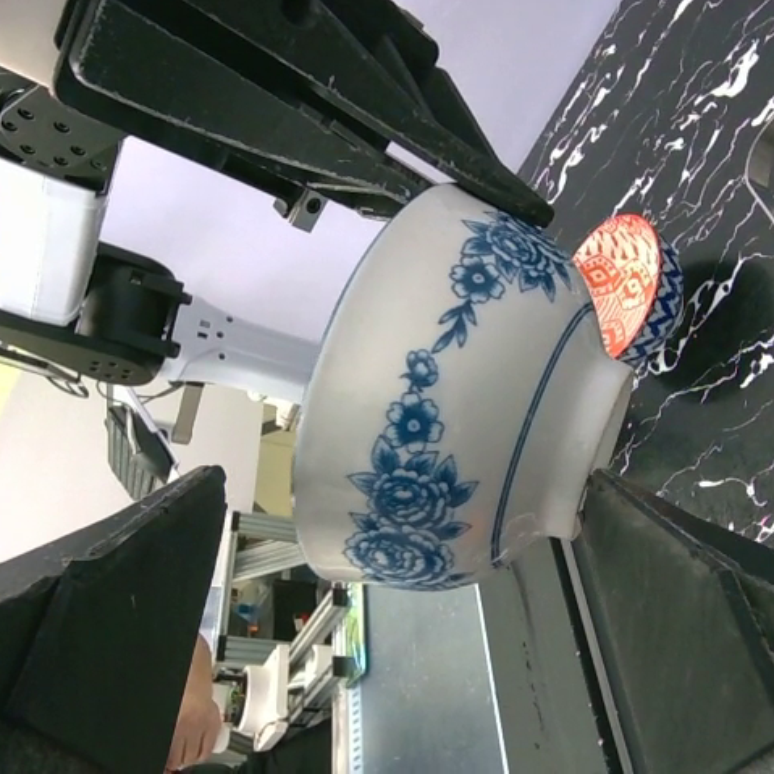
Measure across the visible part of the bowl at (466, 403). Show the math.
True size ≈ 9.3 cm
Opposite edges: (402, 587), (526, 225)
Size in the image = √((526 − 402)² + (587 − 225)²) = 383 px
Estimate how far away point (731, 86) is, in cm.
46.4
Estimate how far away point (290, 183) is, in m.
0.214
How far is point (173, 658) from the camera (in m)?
0.114
